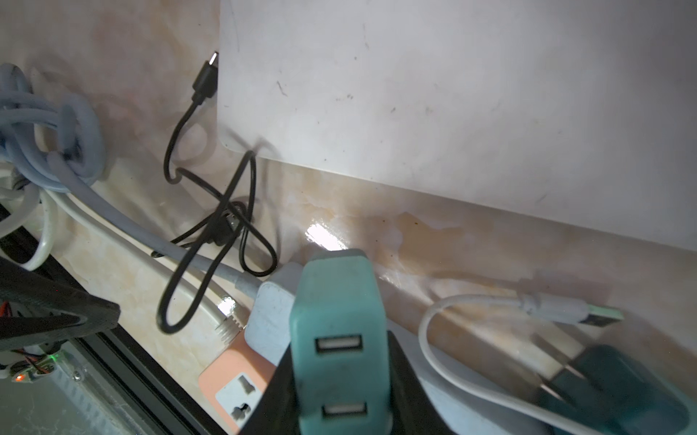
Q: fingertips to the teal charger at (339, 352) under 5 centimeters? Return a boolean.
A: True
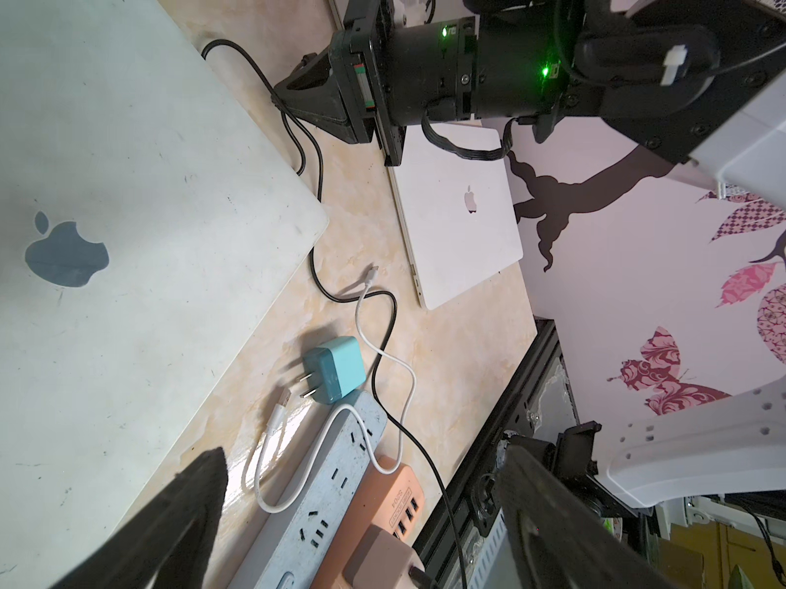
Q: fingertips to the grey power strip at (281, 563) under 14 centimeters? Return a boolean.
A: False
